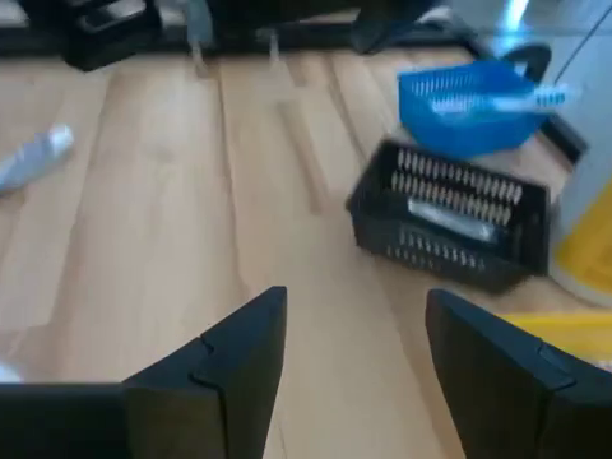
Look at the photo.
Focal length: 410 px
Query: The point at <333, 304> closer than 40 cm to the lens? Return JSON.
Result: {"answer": true}
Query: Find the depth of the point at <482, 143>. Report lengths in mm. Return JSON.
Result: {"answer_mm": 448}
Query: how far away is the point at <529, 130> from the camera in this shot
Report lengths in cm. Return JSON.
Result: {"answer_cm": 45.2}
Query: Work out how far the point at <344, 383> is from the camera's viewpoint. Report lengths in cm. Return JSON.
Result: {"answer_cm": 28.2}
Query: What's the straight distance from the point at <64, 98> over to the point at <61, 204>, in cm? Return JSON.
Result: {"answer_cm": 18.4}
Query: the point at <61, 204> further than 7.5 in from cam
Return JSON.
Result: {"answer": true}
